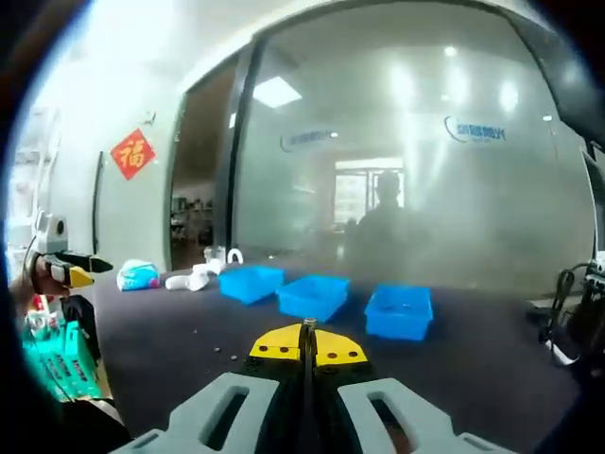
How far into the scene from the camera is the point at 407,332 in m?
0.28

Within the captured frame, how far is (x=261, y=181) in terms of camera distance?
0.87 m

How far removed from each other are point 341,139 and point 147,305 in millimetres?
788

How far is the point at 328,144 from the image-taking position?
0.70m

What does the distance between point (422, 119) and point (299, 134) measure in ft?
1.59

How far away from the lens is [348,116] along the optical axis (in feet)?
2.13

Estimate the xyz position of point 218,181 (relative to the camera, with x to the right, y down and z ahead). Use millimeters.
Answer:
(-495, -272, 939)

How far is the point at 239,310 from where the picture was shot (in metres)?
0.40

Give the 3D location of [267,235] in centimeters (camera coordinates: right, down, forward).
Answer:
(-19.9, 1.2, 86.0)

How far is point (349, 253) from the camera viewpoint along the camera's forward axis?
686 mm

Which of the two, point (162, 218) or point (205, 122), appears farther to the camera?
point (162, 218)

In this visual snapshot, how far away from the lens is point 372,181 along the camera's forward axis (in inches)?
24.82

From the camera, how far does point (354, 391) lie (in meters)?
0.05

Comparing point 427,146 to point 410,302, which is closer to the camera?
point 410,302

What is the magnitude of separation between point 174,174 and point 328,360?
1923 millimetres

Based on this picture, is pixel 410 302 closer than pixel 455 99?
Yes

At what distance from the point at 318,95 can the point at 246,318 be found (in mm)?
842
